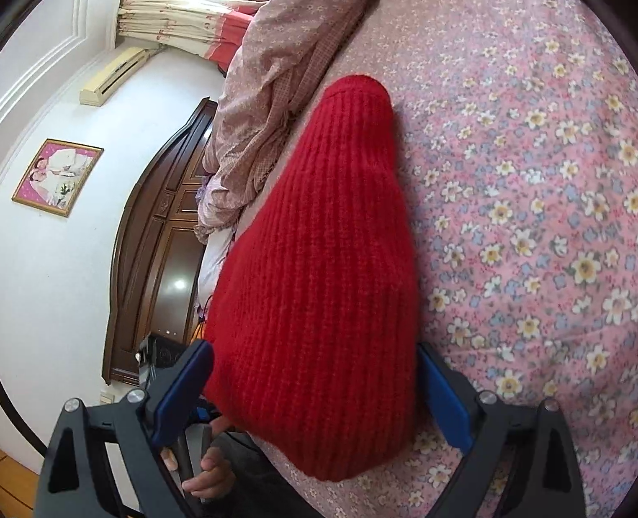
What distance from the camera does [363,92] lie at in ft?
0.490

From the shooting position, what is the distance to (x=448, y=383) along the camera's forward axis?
0.249 feet

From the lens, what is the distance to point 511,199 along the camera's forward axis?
0.082 meters

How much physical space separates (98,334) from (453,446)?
1.576 meters

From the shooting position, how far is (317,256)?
9.9 cm

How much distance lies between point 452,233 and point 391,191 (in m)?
0.036

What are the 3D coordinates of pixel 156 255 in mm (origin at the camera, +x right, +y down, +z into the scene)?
(-882, -29, 1202)

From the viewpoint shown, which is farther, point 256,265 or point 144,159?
point 144,159

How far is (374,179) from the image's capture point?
11.7cm

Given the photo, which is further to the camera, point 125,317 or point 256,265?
point 125,317

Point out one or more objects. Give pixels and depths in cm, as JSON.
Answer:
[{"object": "bunched quilt", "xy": [270, 90], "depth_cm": 41.6}]

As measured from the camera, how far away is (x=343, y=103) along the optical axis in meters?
0.146

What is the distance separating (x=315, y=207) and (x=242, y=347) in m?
0.068

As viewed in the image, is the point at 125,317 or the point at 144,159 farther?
the point at 144,159

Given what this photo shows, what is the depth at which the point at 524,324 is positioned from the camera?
0.067m

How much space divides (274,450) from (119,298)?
4.348 ft

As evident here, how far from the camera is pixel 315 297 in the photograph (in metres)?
0.094

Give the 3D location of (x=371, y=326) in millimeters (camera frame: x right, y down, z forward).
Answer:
(19, 25, 91)
